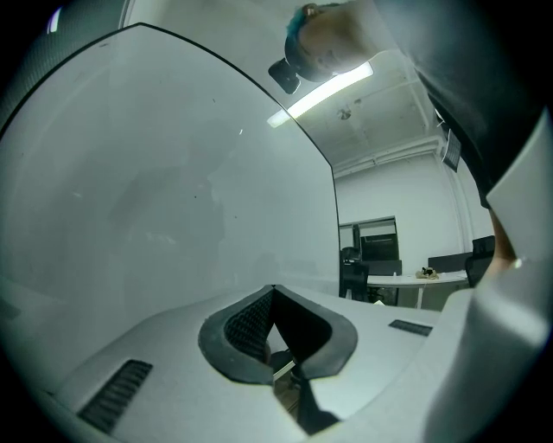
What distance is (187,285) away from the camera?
0.502 ft

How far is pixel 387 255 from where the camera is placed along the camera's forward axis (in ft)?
6.751

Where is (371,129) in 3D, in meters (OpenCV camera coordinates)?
(1.749, -1.669, 1.772)

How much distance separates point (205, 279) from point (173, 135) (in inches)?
9.75

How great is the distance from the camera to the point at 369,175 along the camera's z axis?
242.4 centimetres

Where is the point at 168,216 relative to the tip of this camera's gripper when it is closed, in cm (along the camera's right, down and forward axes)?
(-16.1, -5.9, 4.3)

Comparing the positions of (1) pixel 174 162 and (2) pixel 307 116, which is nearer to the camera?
(1) pixel 174 162

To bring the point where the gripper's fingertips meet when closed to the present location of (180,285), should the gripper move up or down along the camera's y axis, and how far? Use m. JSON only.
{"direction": "down", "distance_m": 0.035}

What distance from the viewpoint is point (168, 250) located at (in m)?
0.146

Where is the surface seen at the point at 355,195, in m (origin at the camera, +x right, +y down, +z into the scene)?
(1.693, -0.527, 2.509)

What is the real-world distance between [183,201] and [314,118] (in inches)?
98.42

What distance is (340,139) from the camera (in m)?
2.145

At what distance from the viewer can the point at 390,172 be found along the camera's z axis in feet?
7.242

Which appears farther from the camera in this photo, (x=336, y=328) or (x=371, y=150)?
(x=371, y=150)

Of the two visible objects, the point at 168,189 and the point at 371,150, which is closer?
the point at 168,189

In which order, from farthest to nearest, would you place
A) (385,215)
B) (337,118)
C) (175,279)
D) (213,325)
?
(385,215)
(337,118)
(175,279)
(213,325)

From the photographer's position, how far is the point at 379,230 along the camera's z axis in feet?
7.245

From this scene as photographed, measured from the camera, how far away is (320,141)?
2275 millimetres

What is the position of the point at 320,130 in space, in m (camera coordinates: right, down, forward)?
(0.818, -1.653, 2.035)

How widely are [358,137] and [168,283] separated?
3.039 m

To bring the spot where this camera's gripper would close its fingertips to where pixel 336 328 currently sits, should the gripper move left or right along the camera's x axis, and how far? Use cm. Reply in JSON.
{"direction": "right", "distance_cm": 2.2}

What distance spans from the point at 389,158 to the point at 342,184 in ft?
3.873

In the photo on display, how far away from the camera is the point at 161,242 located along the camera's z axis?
0.140 m

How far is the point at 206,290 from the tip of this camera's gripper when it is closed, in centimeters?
14.0

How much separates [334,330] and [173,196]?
0.761ft

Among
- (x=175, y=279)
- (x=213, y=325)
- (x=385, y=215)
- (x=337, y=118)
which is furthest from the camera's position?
(x=385, y=215)

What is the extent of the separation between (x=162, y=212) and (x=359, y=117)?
277.6 cm
